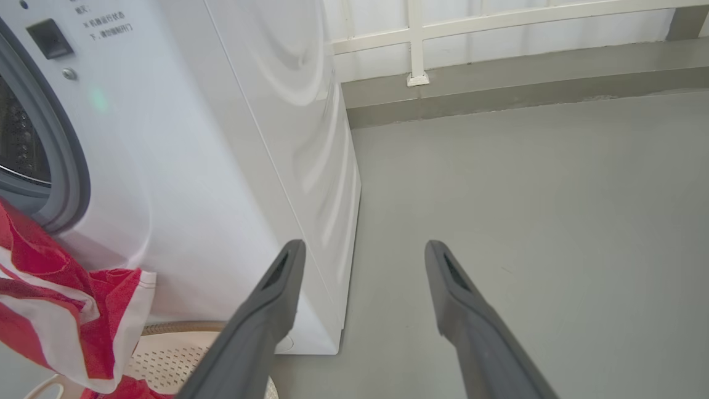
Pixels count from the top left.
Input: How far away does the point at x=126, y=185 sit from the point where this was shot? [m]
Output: approximately 0.267m
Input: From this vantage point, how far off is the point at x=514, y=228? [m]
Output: approximately 0.577m
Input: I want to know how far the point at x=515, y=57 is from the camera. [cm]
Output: approximately 104.1cm
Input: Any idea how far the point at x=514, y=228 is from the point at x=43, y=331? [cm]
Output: approximately 66.5cm
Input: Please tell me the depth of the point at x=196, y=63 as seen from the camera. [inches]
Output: approximately 7.3in
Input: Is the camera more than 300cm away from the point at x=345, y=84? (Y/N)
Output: N
